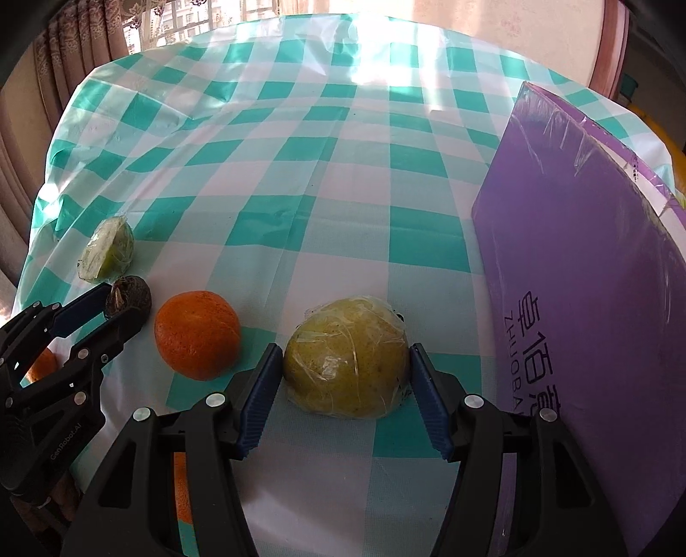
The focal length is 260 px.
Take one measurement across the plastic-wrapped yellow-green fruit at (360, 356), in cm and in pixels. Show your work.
Physical size ≈ 5.3 cm
Opposite edges: (284, 355), (409, 358)
Apparent size = sqrt((409 - 284)^2 + (358 - 355)^2) = 125 px
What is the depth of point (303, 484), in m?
0.09
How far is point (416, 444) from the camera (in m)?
0.11
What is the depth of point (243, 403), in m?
0.07
